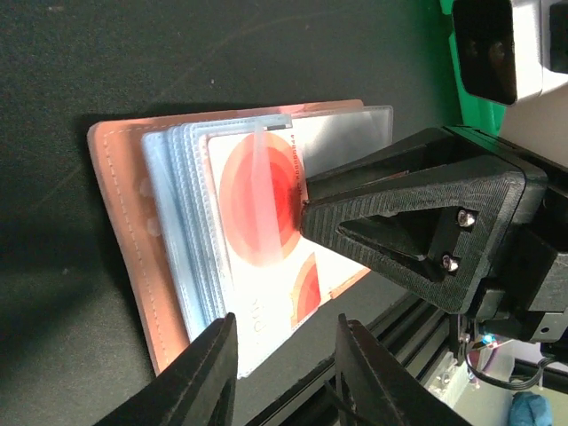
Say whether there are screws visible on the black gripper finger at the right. Yes, silver screws are visible on it.
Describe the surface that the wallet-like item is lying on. It is lying on a dark, flat, matte surface.
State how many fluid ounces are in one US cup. 8 fluid ounces
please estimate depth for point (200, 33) 12.9 centimetres
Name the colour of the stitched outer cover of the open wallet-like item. Tan or light brown
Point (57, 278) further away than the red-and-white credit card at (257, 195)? nope
